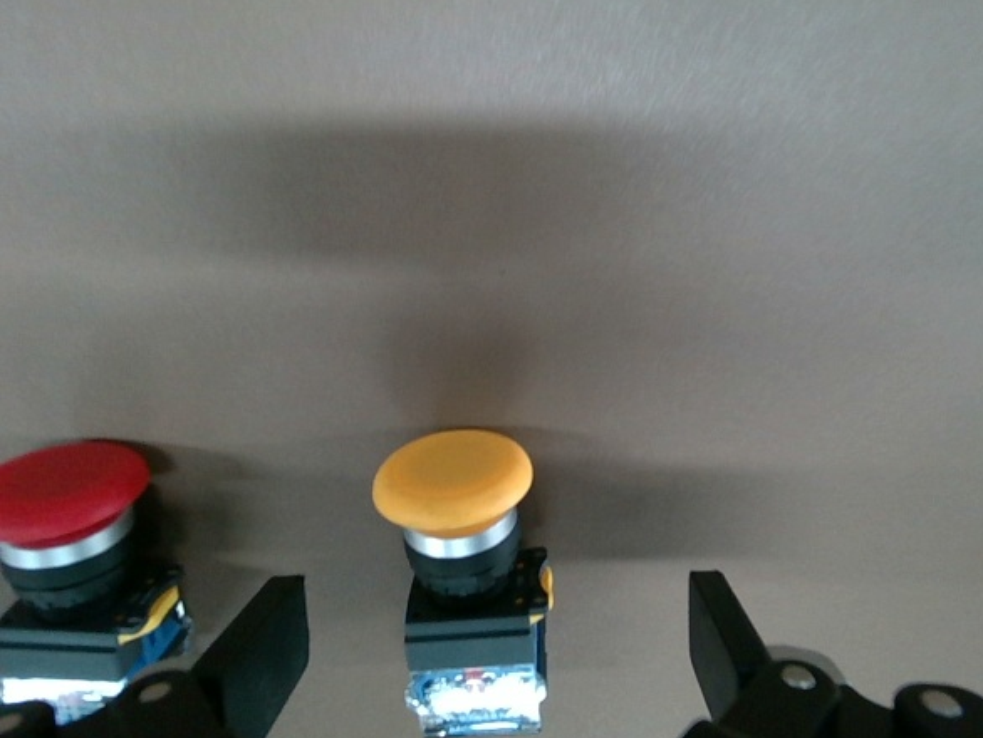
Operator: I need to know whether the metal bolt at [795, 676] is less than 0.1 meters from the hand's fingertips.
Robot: yes
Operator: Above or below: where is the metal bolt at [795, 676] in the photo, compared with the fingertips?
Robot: below
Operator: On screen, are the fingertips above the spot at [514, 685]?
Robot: yes
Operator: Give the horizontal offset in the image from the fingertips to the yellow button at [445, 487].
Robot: left: 1.2 centimeters
